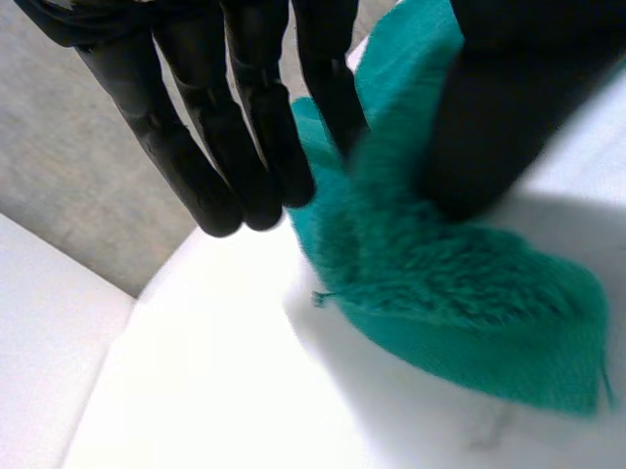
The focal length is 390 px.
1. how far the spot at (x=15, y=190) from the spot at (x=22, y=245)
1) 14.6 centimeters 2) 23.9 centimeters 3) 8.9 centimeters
3)
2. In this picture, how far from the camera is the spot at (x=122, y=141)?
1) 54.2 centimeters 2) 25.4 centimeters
1)
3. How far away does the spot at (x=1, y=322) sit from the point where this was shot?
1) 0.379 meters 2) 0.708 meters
1)
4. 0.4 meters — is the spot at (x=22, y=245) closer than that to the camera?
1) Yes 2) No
2)
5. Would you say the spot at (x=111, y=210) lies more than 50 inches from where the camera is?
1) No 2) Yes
1)
